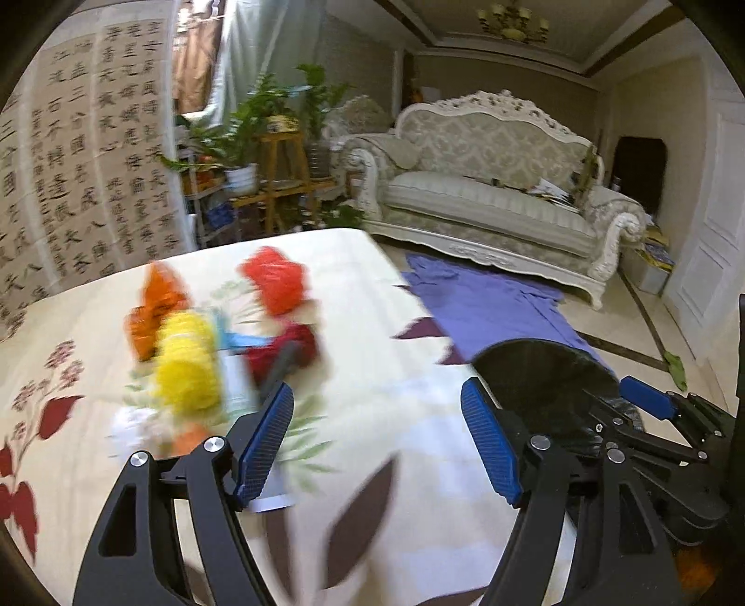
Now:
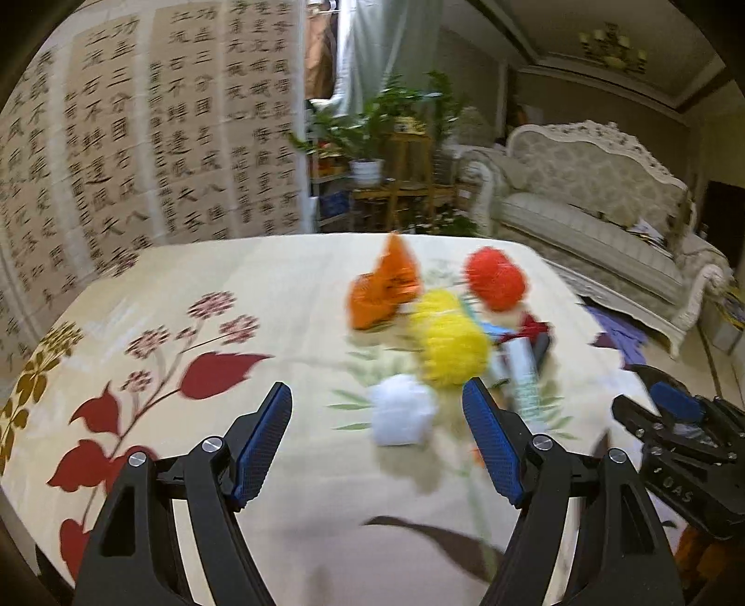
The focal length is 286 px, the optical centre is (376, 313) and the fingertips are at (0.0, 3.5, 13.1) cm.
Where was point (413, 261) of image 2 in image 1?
[180, 284]
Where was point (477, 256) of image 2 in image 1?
[249, 260]
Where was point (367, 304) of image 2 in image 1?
[138, 336]
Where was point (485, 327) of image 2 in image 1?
[235, 342]
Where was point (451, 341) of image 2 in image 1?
[164, 369]
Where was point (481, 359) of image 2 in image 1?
[201, 383]
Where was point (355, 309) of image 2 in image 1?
[132, 342]
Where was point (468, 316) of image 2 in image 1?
[202, 337]
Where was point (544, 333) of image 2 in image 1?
[293, 341]
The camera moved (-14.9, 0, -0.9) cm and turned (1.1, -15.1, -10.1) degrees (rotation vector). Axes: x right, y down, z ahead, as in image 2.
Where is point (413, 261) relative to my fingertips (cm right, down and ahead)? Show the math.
In image 1: (180, 284)
Lens distortion: too large to triangulate
Depth ~ 26.8 cm
Right of the camera = (x - centre x) * depth / focal length = (413 - 376) * 26.8 / 286 = 3.5 cm
Down from the camera = (y - centre y) * depth / focal length = (261 - 313) * 26.8 / 286 = -4.9 cm
From the fingertips = (right, down, depth) - fingertips = (3.5, -4.9, 26.8) - (0.0, 3.5, 13.1) = (3.5, -8.4, 13.7) cm
Between the fingers? no
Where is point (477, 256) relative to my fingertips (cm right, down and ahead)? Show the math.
In image 1: (249, 260)
Lens distortion: too large to triangulate
Depth ~ 28.4 cm
Right of the camera ~ 10.6 cm
Down from the camera ~ -6.0 cm
From the fingertips = (right, down, depth) - fingertips = (10.6, -6.0, 28.4) - (0.0, 3.5, 13.1) = (10.6, -9.5, 15.3) cm
Between the fingers? no
